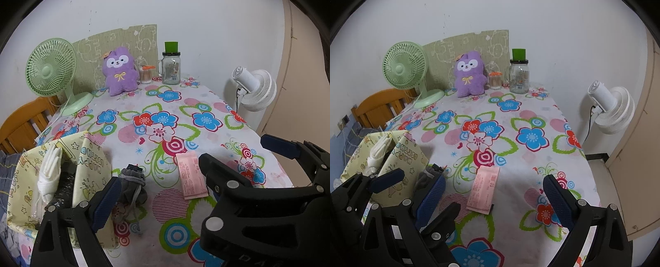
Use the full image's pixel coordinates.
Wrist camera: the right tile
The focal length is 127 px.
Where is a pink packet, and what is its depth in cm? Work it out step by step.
Position in the image: (485, 189)
Endpoints: (472, 185), (494, 191)
Span in the image = √((494 - 472)² + (191 - 185)²) = 23 px
True span ≈ 3.9 cm
Depth = focal length × true span / span in the image = 127 × 3.9 / 23 = 21.5 cm
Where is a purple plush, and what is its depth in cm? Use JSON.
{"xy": [470, 74], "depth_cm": 46.2}
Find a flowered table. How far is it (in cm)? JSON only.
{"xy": [536, 115], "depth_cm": 36.6}
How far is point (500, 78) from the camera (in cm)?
51.3
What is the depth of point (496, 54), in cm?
49.5
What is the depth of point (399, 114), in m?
0.49
